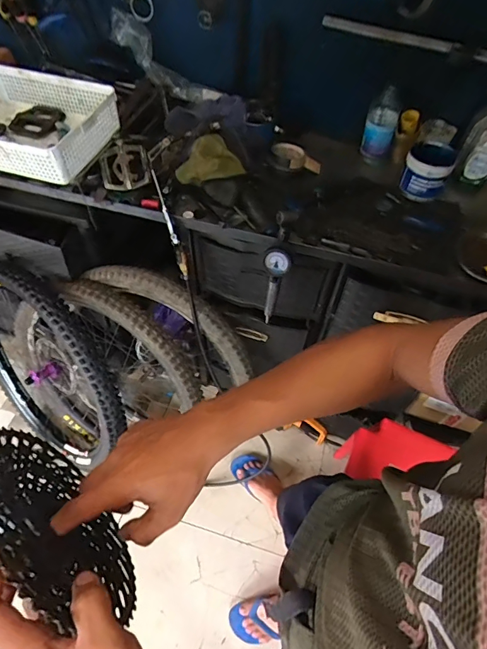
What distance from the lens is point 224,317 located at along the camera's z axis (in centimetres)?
109.6

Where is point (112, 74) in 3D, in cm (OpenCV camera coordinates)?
(-33.8, -64.8, 105.2)

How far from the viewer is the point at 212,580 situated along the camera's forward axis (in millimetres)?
1227

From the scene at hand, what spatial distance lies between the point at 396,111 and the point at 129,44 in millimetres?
644

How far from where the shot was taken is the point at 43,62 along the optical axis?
3.559 ft

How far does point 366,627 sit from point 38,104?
3.778 feet

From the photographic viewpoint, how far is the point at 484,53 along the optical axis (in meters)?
0.809

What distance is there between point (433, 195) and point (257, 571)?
3.791 feet

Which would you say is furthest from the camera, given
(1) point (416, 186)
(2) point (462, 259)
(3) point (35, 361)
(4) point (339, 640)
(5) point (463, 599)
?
(3) point (35, 361)

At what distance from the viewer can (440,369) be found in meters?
0.339

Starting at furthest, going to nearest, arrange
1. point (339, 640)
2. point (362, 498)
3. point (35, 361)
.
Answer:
point (35, 361) → point (362, 498) → point (339, 640)

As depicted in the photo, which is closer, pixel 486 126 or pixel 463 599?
pixel 463 599

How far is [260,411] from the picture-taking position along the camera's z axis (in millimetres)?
386

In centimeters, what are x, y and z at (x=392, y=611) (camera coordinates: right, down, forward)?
(10.8, 20.8, 29.4)

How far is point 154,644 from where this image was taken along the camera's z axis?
1128 millimetres

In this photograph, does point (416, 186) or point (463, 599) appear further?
point (416, 186)

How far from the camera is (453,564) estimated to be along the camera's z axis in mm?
235

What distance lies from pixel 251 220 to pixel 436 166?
0.409 metres

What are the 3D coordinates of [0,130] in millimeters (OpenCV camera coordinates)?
(-524, -419, 879)

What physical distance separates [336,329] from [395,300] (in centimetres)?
18.8

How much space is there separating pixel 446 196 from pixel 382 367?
0.711 metres

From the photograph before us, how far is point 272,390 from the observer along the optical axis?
397mm

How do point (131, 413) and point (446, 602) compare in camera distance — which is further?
point (131, 413)
